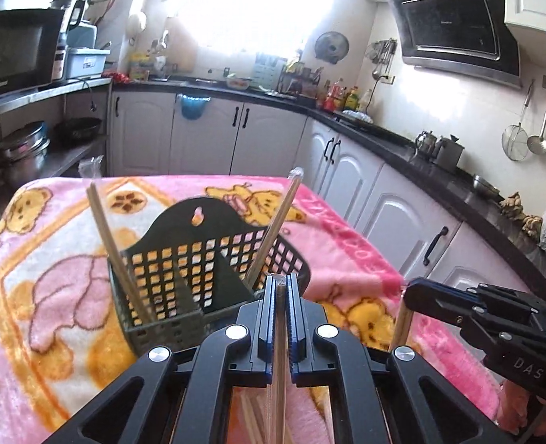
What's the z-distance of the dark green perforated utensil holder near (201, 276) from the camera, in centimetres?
About 24.9 centimetres.
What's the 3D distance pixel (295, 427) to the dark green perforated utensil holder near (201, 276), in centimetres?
They're about 19.2 centimetres apart.
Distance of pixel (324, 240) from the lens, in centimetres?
50.0 centimetres from the camera.
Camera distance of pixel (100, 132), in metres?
Estimated at 1.179 metres.
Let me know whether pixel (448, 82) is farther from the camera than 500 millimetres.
Yes.
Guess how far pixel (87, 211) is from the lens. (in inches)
15.0 inches.
